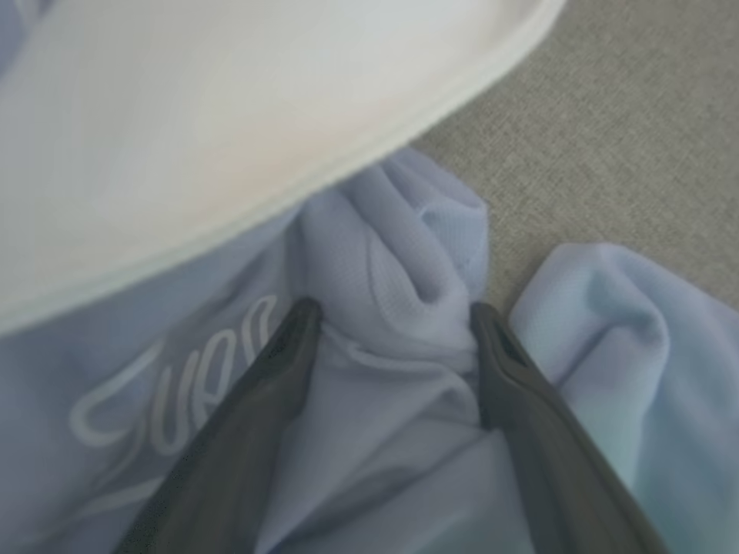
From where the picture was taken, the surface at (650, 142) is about 0.118 meters away.
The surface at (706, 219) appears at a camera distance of 0.115 meters.
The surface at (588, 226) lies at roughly 0.112 meters from the camera.
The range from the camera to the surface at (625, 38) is 0.125 meters.
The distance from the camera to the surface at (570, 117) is 0.117 meters.
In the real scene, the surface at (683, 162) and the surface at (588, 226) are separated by 0.043 meters, point to point.
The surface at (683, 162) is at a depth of 0.118 meters.
